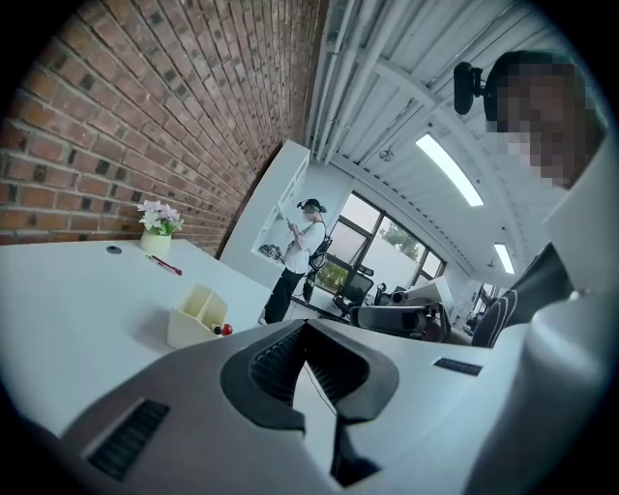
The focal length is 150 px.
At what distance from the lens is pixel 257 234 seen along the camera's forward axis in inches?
48.61

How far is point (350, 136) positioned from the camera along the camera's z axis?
187.8 centimetres

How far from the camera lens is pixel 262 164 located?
1189 millimetres

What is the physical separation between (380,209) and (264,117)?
278.4cm

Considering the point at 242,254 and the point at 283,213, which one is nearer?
the point at 242,254

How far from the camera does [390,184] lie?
2426 mm

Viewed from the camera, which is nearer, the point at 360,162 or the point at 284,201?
the point at 284,201

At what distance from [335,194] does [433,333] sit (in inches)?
104.22

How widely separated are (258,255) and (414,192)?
9.178 feet

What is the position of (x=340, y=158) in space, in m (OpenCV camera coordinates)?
(0.600, -1.639, 2.380)

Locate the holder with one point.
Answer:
(196, 317)

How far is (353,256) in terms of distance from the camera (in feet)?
9.668

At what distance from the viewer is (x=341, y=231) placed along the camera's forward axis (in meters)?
2.870

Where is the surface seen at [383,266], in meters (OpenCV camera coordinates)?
(1.646, 0.409, 2.961)

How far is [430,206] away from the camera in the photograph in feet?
7.381

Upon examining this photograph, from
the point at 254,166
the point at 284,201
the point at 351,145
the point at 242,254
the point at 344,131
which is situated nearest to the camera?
the point at 254,166

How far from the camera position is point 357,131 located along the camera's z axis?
66.98 inches

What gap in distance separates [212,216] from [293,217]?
1.639 meters
